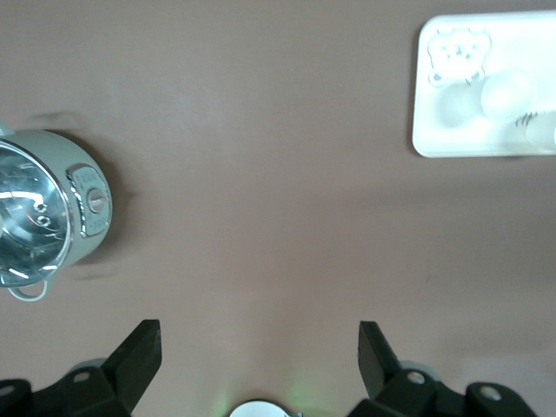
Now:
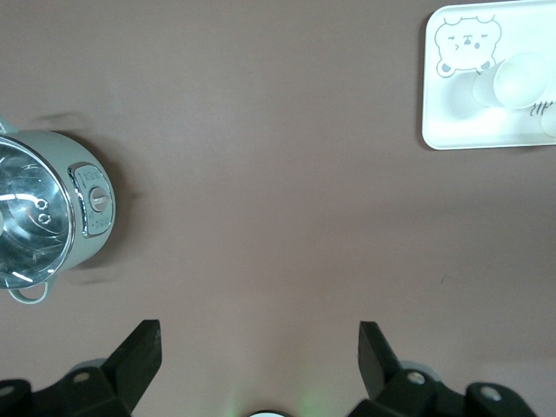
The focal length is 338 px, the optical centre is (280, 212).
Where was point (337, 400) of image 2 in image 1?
[325, 389]
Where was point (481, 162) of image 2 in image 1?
[468, 168]
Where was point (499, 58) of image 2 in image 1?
[488, 70]
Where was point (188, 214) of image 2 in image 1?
[184, 213]
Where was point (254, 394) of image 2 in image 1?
[247, 384]
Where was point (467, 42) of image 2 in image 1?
[459, 52]
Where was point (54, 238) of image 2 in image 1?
[52, 236]
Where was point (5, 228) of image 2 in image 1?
[5, 230]
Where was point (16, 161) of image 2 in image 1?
[11, 160]
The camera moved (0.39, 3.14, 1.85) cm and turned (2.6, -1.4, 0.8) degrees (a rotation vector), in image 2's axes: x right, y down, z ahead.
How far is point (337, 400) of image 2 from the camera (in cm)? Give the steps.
Same point in image 1: (325, 389)
Lens distortion: small
Without the rotation = (325, 389) rotated by (-2.6, 1.4, -0.8) degrees = (337, 409)
Disparity in y = 409 − 400 = 9 px, too small to triangulate
Estimated depth ≈ 69.6 cm
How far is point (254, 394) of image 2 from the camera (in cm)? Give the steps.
Same point in image 1: (247, 384)
Lens distortion: small
Without the rotation = (247, 384) rotated by (-2.6, 1.4, -0.8) degrees = (257, 404)
Disparity in y = 404 − 394 = 10 px
Pixels from centre = 404 − 212 = 192 px
Depth = (focal length × move down − pixels from centre × move ahead) / disparity = (338 × 3.14 − 192 × 1.85) / 10 = (1061.32 − 355.2) / 10 = 706.12 / 10 = 70.6 cm
